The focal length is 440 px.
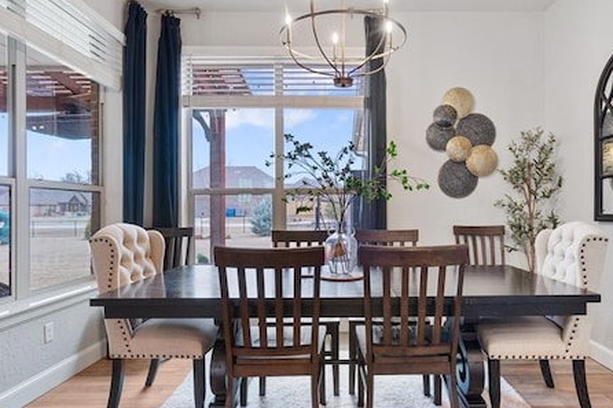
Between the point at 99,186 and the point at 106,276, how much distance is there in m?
1.49

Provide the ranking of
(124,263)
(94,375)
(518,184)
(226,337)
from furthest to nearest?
1. (518,184)
2. (94,375)
3. (124,263)
4. (226,337)

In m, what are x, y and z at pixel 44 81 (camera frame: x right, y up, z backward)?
(-1.70, 0.80, -3.10)

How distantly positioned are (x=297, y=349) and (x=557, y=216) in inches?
113

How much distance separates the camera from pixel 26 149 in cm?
289

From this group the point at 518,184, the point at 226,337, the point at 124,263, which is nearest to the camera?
the point at 226,337

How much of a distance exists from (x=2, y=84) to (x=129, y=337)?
167 centimetres

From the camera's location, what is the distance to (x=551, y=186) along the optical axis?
12.2 ft

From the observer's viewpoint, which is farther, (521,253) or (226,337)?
(521,253)

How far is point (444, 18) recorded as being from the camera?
4000 millimetres

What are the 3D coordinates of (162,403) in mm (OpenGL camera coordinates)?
(-834, -1174, -2600)

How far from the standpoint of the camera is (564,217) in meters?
3.55

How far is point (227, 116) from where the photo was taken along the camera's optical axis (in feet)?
14.0

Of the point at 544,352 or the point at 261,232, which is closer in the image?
the point at 544,352

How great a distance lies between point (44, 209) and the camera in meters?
3.10

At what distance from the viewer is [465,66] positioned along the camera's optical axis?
398cm

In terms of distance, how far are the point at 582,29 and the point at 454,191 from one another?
64.0 inches

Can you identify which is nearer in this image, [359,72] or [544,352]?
[544,352]

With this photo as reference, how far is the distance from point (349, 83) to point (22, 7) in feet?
6.57

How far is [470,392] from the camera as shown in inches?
82.3

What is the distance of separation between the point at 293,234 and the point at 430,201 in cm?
157

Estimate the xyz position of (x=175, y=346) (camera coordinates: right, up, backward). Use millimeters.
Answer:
(-647, -717, -2220)

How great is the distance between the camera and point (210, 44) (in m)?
4.17
